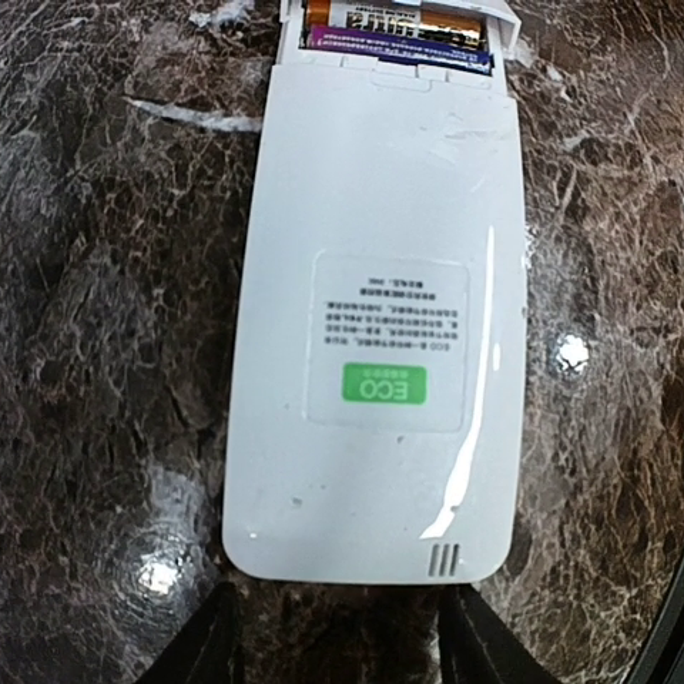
[request] Give me the in-plane correction for aiming the gripper at the green label seen at (369, 384).
[reply] right by 0.4 centimeters and up by 4.6 centimeters
[request] Can you tell how far the green label seen at (369, 384) is from the camera?
[reply] roughly 8.4 centimeters
